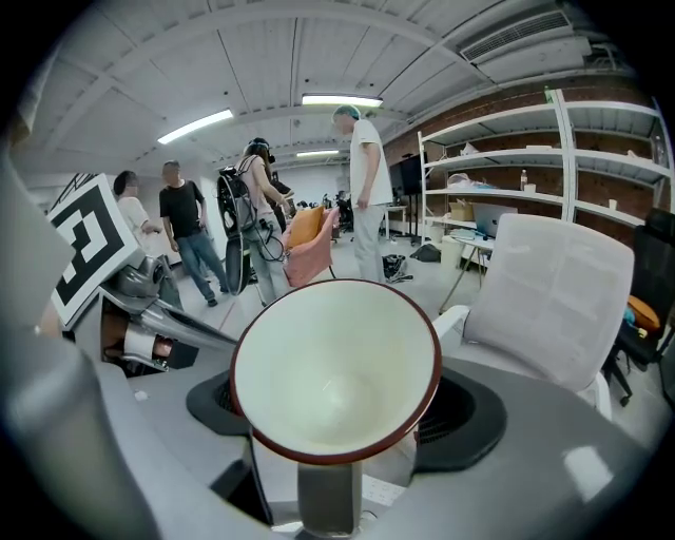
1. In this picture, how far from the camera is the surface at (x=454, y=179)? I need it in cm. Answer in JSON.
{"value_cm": 164.7}
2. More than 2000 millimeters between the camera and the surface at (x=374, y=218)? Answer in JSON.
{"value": false}
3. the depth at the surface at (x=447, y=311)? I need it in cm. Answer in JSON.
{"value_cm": 43.0}
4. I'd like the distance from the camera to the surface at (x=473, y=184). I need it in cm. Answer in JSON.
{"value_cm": 141.1}
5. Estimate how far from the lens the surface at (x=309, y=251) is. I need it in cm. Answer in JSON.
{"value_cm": 125.9}
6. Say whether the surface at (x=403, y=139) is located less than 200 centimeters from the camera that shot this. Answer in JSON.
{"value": false}
